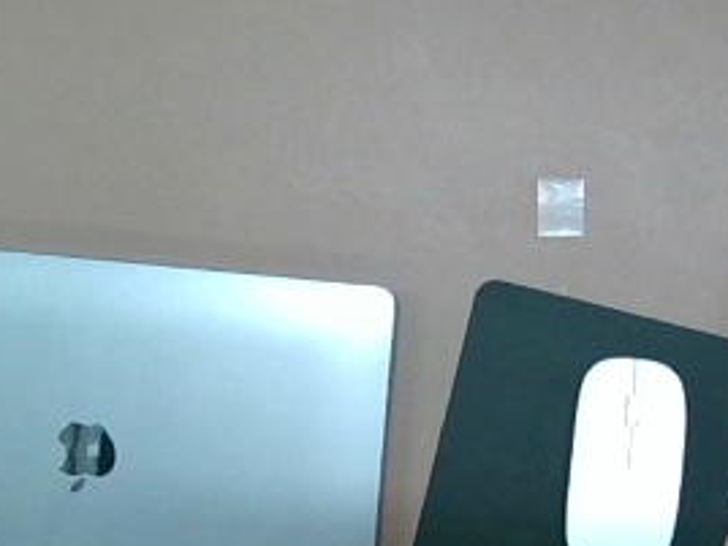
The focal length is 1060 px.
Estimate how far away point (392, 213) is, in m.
0.552
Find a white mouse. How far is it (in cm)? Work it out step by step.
Pixel: (628, 435)
Edge pixels: (570, 459), (684, 470)
Size in the image = √((684 − 570)² + (470 − 459)²) = 115 px
Physical size ≈ 6.1 cm
Depth = focal length × physical size / size in the image = 1060 × 6.1 / 115 = 56.2 cm
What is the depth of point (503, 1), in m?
0.545
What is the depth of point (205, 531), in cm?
55.0
